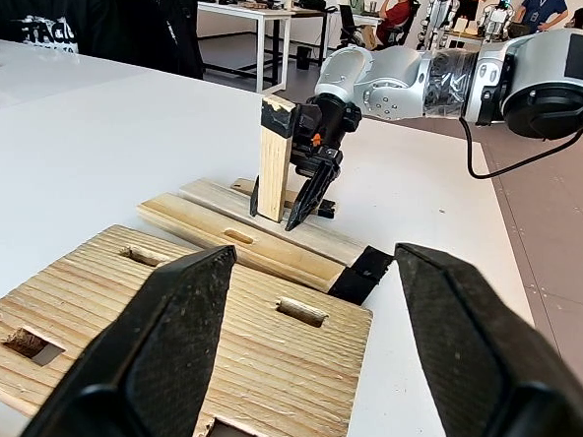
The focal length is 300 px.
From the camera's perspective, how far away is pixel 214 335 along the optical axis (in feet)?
0.277

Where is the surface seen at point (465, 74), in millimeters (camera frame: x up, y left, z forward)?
(136, -164, 281)

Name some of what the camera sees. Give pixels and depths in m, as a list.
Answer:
- upright leg (275, 165): 0.277 m

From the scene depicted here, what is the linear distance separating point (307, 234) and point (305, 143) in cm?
8.9

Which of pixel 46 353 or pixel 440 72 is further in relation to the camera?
pixel 440 72

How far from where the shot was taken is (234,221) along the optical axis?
289 millimetres

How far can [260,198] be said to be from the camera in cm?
29.5

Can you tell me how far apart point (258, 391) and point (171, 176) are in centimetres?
31.2

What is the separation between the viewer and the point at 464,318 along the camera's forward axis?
58 mm

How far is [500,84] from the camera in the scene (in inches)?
10.67

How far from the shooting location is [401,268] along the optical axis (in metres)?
0.094

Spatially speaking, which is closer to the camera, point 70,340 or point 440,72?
point 70,340

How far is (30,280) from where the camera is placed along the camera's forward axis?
204mm

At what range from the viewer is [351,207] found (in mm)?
366

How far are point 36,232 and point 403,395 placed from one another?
1.114 feet

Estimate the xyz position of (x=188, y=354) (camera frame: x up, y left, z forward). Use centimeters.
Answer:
(-3.2, 2.4, 6.9)

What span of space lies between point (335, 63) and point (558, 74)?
20.1 cm

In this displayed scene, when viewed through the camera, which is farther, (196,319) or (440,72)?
(440,72)
